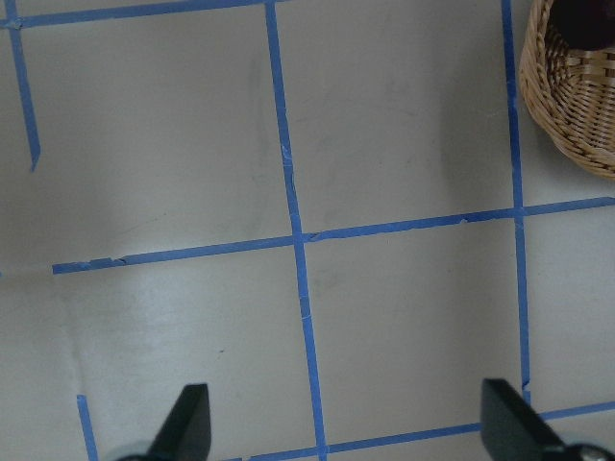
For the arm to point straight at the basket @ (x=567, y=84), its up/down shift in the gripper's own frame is 17.5 cm up.
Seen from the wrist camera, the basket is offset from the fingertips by 24.3 cm to the right.
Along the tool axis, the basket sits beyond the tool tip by 30.7 cm.
